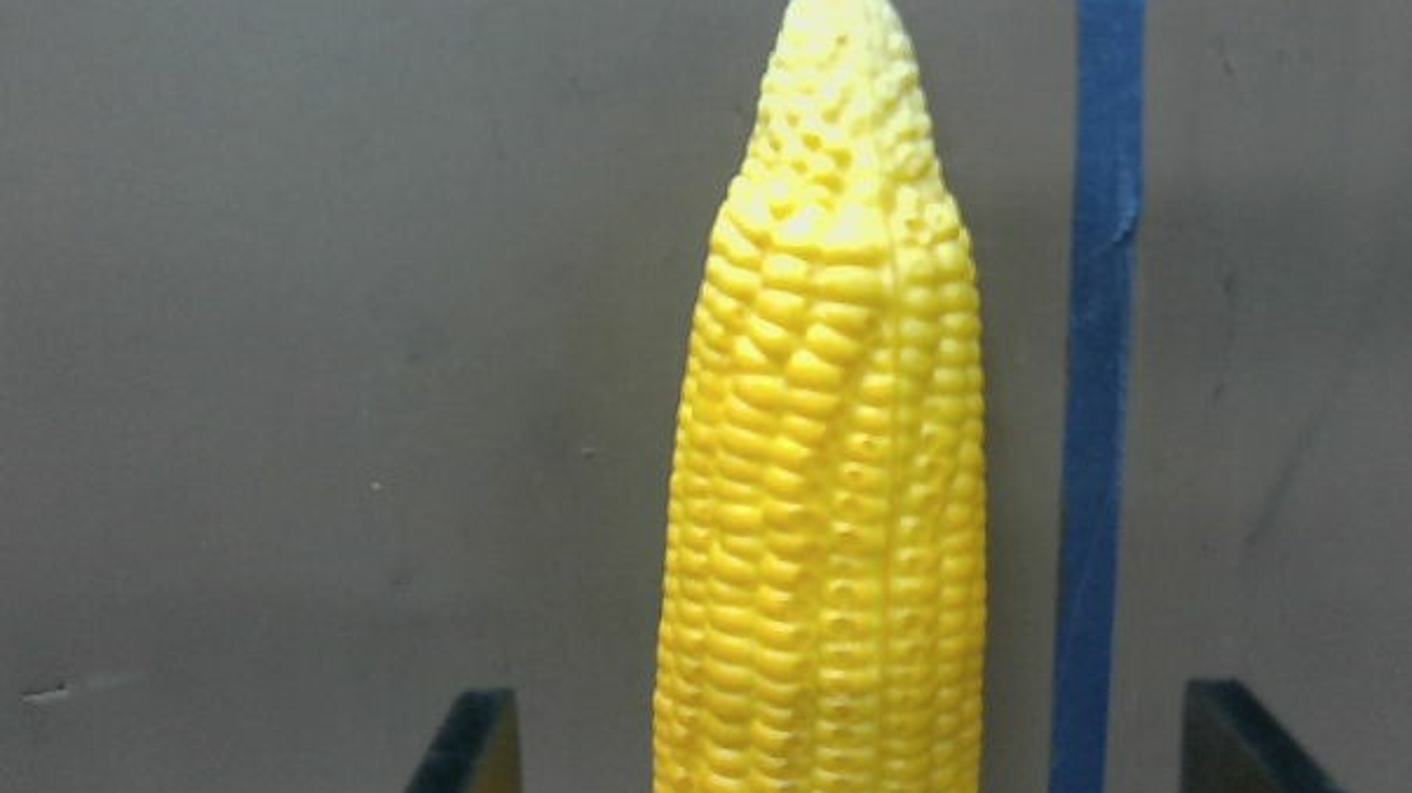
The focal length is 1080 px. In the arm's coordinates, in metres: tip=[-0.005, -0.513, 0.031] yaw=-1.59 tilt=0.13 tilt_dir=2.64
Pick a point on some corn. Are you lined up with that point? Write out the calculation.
Corn: at (822, 644)
Spot straight below the gripper: (840, 710)
Gap right in the picture: about -0.003 m
Gap up in the picture: about 0.018 m
Picture right, in the arm's axes = (cos(yaw), sin(yaw)) = (cos(-1.59), sin(-1.59)) = (-0.019, -1.000)
Picture up, in the arm's axes = (-sin(yaw), cos(yaw)) = (1.000, -0.019)
Move = gap right * picture right + gap up * picture up = -0.003 * (-0.019, -1.000) + 0.018 * (1.000, -0.019) = (0.018, 0.003) m
Target = tip + move = (-0.005, -0.513) + (0.018, 0.003) = (0.013, -0.510) m
Distance to move = sqrt(0.018^2 + 0.003^2) = 0.018 m
Lined up (within 0.02 m)? 0.018 < 0.02, so yes
